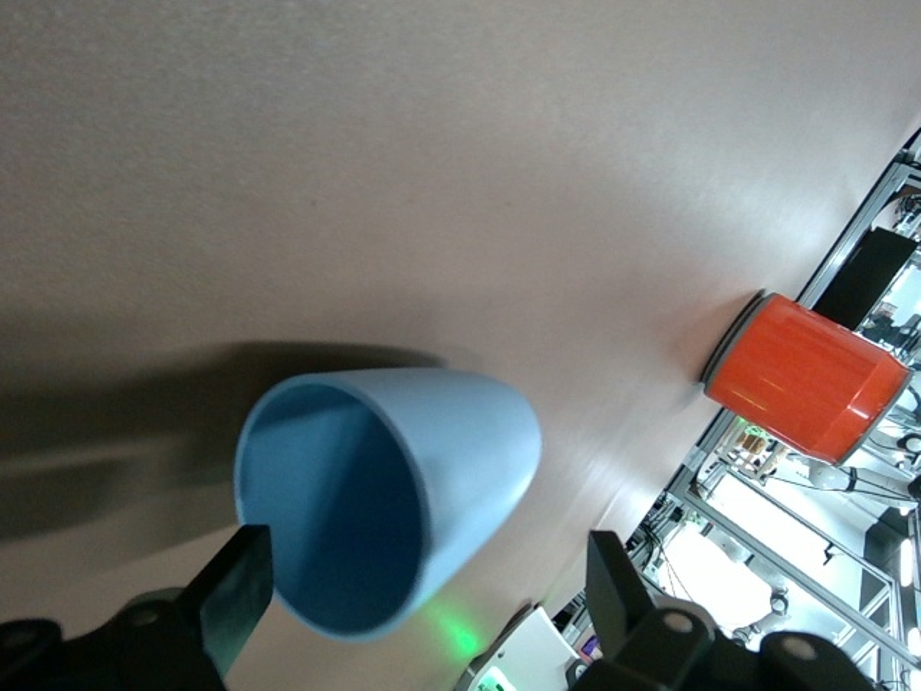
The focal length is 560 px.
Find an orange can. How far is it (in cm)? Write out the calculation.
Pixel: (787, 370)
Endpoints: (771, 433), (837, 325)
Size in the image = sqrt((837 - 771)**2 + (433 - 325)**2) = 127 px
True size ~ 16.4 cm
Depth = focal length * true size / size in the image = 560 * 16.4 / 127 = 72.3 cm
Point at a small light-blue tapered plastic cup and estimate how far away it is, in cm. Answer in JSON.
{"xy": [382, 475], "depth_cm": 21.9}
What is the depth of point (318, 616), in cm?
16.3
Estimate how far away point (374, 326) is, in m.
0.195
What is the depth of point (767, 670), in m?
0.096
